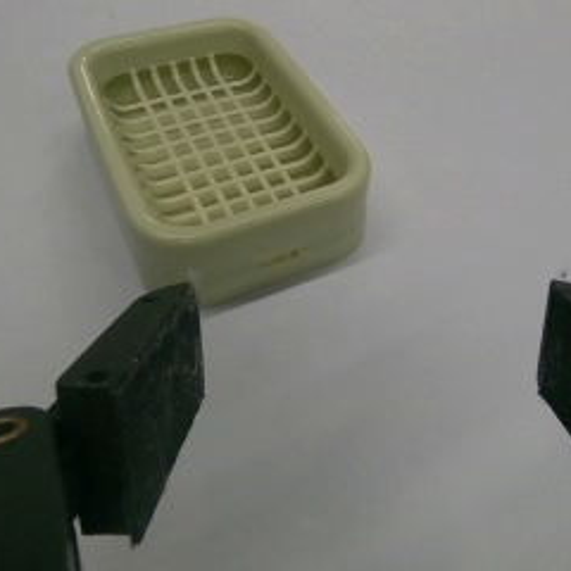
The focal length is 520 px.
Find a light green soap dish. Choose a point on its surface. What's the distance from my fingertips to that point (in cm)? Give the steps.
Where the fingertips would meet: pixel (363, 320), depth ≈ 11.4 cm
Light green soap dish: pixel (236, 165), depth ≈ 19.6 cm
Forward = object depth − fingertip depth = 19.6 − 11.4 = 8.2 cm
Right of the fingertips ≈ -4.1 cm
Down from the fingertips ≈ -5.3 cm
Total distance = √(forward² + right² + down²) = √(8.2² + (-4.1)² + (-5.3)²) = 10.6 cm
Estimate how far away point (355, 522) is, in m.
0.14
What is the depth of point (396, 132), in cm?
24.2
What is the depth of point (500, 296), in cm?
18.8
